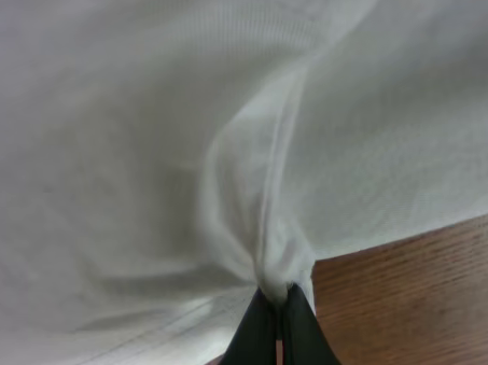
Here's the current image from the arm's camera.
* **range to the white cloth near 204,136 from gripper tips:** 4.9 centimetres
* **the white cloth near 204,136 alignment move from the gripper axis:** 1.8 centimetres left and 4.6 centimetres up
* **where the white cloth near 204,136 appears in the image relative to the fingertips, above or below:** above
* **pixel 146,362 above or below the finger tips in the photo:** below
